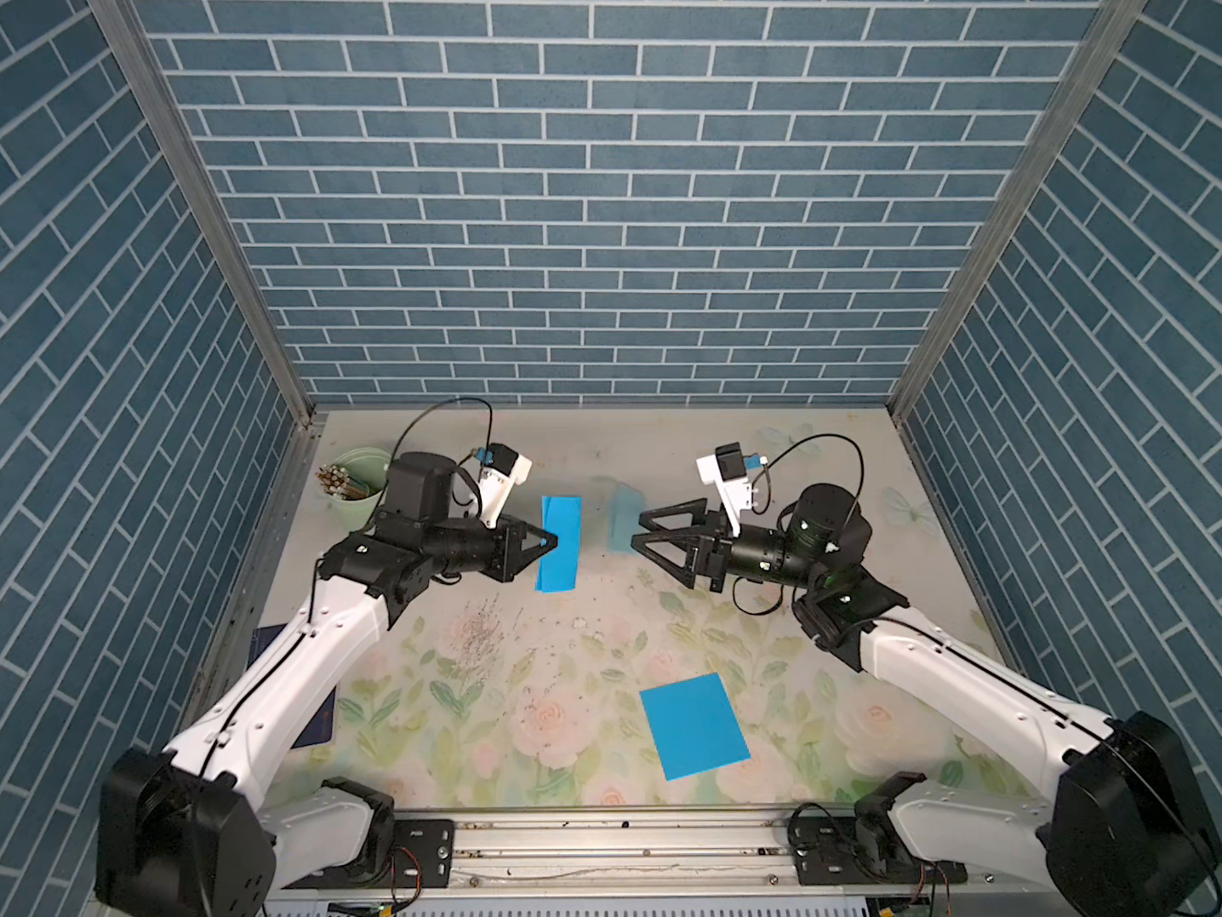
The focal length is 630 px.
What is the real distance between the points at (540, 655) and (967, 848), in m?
0.541
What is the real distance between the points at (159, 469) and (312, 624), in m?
0.506
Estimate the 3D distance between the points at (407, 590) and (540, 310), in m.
0.653
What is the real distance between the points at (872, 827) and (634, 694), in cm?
32.4
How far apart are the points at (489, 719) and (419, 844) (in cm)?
16.4
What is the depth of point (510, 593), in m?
0.977
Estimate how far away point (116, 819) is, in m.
0.397
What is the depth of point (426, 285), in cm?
105.8
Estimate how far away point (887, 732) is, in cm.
84.8
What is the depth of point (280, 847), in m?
0.485
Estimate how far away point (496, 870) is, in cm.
74.2
